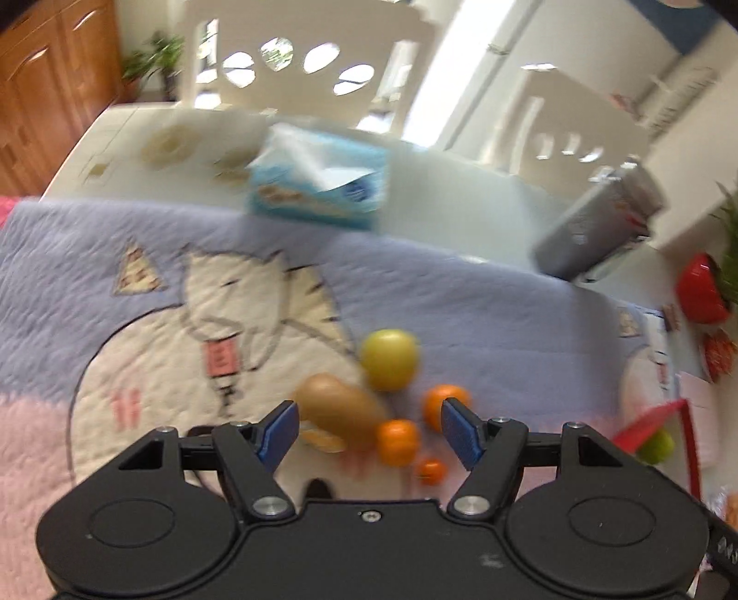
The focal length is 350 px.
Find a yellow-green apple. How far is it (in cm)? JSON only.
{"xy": [390, 359], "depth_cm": 25.1}
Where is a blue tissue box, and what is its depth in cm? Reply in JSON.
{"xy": [318, 180], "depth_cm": 27.3}
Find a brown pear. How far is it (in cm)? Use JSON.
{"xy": [342, 411], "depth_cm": 21.8}
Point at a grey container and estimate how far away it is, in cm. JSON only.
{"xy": [600, 222], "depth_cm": 30.5}
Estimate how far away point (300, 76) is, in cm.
40.6
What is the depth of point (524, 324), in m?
0.333
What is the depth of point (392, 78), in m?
0.423
